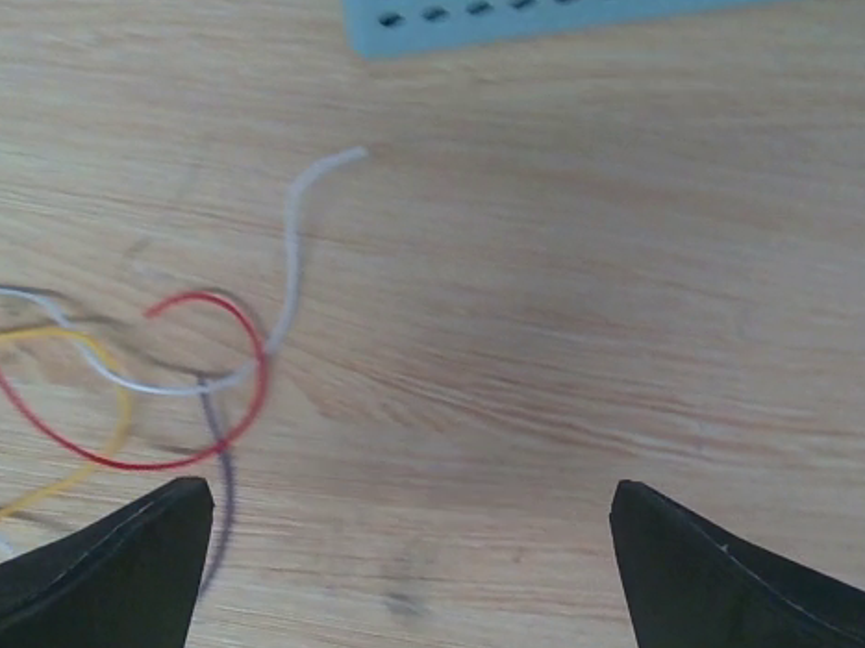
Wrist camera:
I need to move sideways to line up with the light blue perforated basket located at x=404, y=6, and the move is 0.4 cm left.
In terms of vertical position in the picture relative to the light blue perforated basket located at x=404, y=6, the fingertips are further down.
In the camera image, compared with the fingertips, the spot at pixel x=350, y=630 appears lower.
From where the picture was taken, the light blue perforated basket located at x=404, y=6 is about 23.5 cm away.
